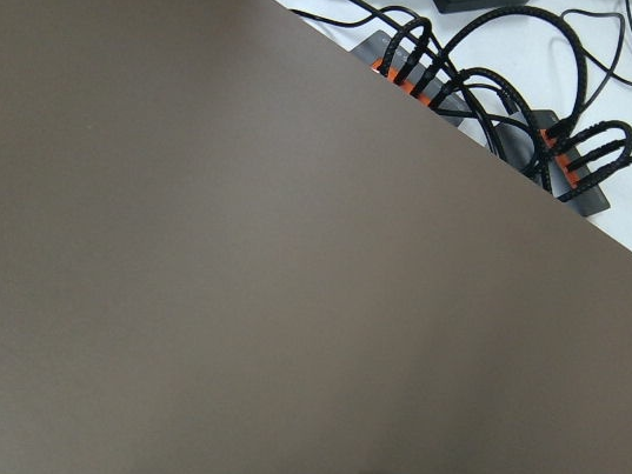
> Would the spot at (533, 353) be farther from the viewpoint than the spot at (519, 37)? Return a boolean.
False
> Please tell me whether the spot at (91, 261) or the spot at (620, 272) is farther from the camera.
The spot at (620, 272) is farther.
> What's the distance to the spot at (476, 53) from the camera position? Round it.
47 centimetres.
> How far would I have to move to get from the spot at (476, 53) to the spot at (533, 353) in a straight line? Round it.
29 centimetres
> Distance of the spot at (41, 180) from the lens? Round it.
Somewhere near 25 centimetres.
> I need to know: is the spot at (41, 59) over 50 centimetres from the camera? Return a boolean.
False
